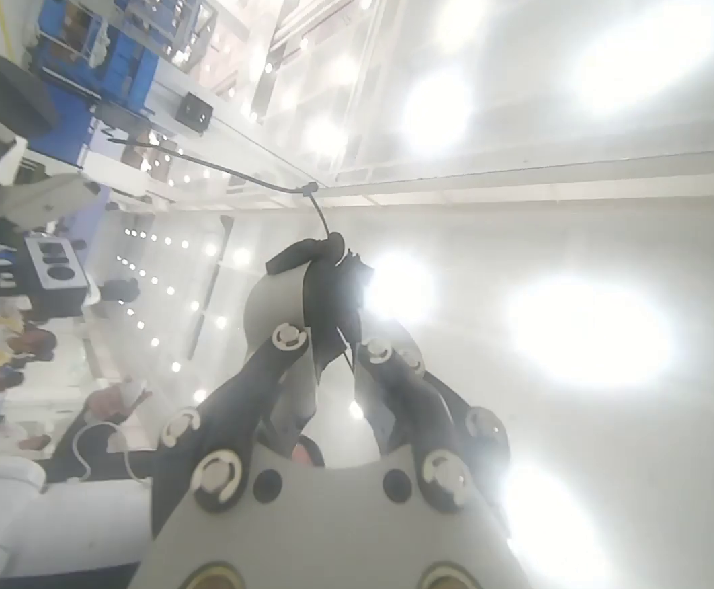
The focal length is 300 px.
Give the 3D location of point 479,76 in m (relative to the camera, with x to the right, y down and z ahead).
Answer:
(2.369, -4.273, 5.672)

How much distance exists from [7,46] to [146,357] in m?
10.444

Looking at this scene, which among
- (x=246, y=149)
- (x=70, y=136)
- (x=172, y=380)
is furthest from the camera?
(x=172, y=380)

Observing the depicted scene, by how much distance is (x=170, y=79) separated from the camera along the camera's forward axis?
203.16 inches

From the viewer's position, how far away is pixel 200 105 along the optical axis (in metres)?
5.697

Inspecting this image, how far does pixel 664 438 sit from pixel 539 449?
1327 millimetres

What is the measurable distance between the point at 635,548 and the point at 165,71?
387.50 inches

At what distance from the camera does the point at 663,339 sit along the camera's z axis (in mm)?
3980

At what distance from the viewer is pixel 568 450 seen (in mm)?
4311

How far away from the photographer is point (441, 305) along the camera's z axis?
223.77 inches

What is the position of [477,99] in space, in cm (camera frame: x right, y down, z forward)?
(230.1, -377.1, 563.9)

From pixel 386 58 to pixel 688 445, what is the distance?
891.3 cm

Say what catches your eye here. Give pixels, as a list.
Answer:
- zip tie (320, 214)

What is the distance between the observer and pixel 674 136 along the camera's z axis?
3.996m

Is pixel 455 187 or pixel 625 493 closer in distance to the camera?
pixel 625 493

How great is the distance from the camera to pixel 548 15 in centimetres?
503.1

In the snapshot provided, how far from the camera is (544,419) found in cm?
450.0

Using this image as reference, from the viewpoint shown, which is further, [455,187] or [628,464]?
[455,187]
